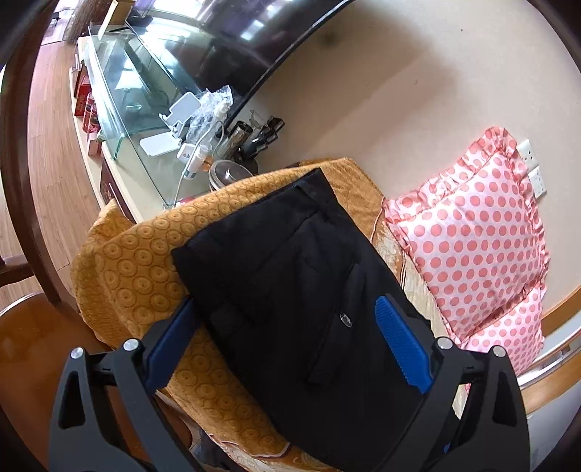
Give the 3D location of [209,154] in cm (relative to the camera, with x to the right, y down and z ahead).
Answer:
(-20.2, -20.9, 51.4)

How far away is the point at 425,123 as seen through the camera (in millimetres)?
457

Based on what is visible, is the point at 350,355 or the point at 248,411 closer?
the point at 248,411

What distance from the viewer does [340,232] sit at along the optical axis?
0.722 feet

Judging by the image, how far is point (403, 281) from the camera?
35.9cm

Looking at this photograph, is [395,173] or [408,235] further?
[395,173]

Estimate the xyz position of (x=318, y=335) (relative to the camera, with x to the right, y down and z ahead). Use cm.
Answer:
(1.8, 6.1, 12.9)

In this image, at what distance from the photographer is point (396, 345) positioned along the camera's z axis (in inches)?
3.30

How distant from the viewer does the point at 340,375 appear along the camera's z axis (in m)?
0.124

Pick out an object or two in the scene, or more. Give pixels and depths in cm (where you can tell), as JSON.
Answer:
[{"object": "small silvery button", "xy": [344, 319], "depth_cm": 15.6}, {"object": "dark television", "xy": [254, 40]}, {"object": "orange circle-patterned cover", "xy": [145, 261], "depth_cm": 10.3}, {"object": "red boxes", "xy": [88, 106]}, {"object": "black pants", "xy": [291, 287], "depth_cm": 13.9}, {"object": "glass TV stand", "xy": [119, 88]}]

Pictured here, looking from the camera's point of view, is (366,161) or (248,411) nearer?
(248,411)

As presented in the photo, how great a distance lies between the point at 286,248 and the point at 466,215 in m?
0.489

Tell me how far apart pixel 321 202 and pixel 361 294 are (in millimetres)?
102

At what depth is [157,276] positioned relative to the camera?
104 millimetres

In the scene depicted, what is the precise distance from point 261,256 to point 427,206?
0.486m

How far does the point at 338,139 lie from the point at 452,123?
34.3cm

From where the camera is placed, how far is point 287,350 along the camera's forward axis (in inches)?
4.41

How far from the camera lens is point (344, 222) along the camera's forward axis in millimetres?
237
